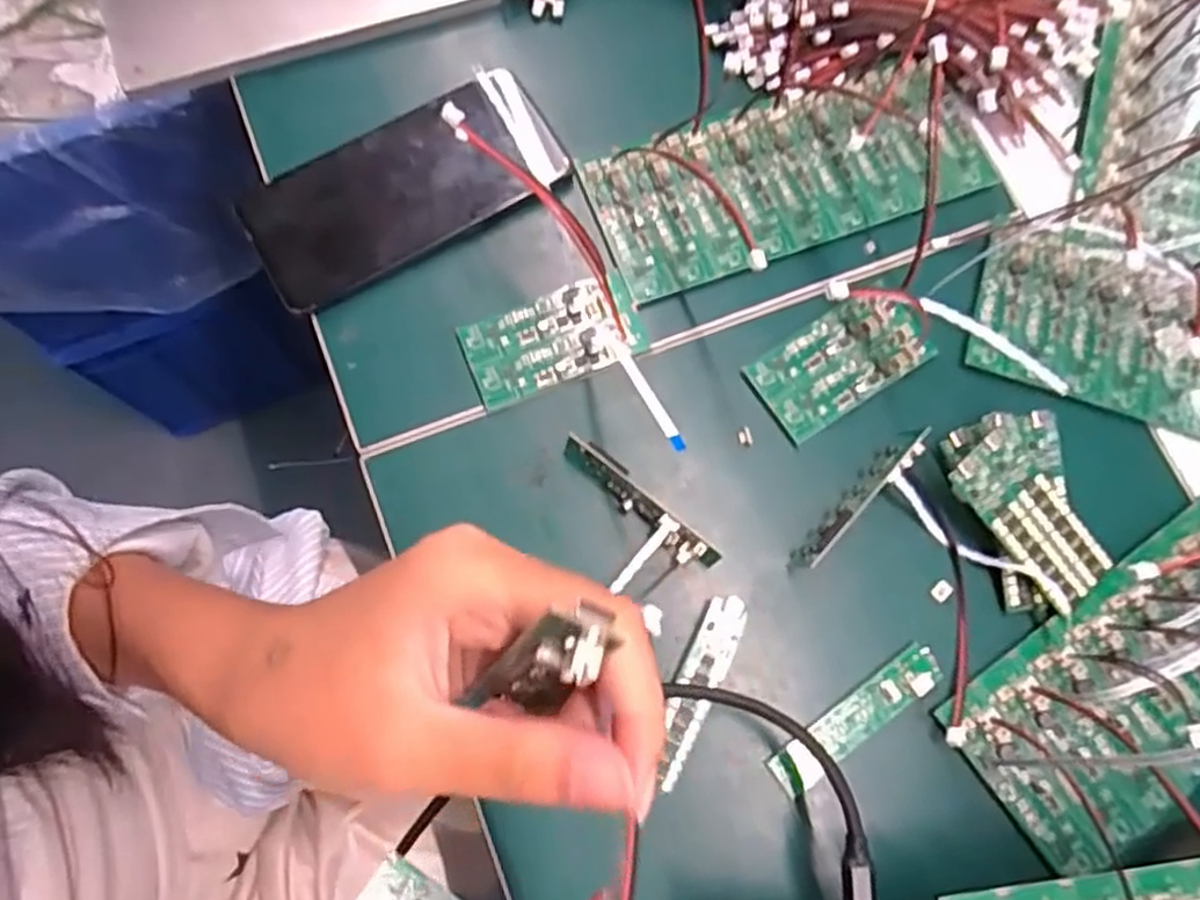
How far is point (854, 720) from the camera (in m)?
0.332
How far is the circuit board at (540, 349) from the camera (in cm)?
37.6
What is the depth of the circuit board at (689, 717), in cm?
33.8
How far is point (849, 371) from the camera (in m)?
0.367
